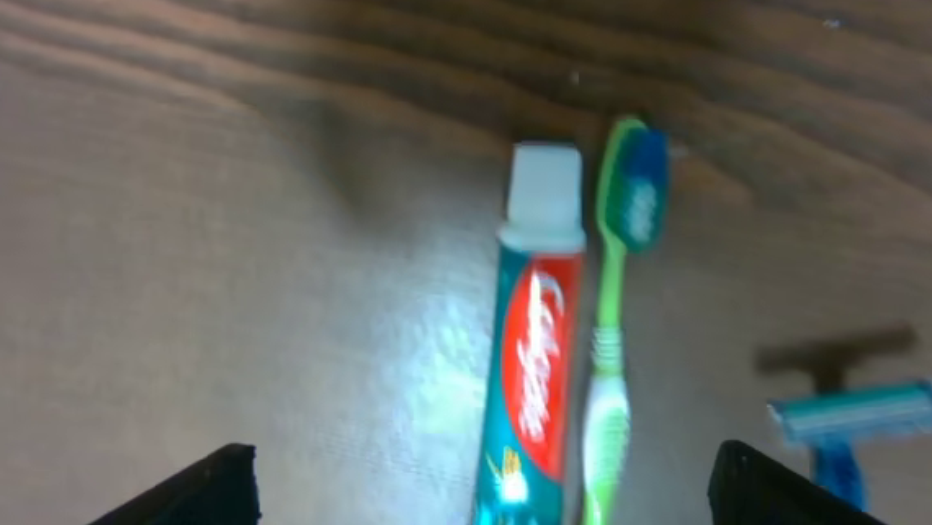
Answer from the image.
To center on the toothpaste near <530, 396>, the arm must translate right.
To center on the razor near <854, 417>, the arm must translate right.
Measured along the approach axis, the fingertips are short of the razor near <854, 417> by 4.0 cm.
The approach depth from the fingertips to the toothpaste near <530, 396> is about 4.4 cm.
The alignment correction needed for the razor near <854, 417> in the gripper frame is 10.3 cm to the right and 2.1 cm down.
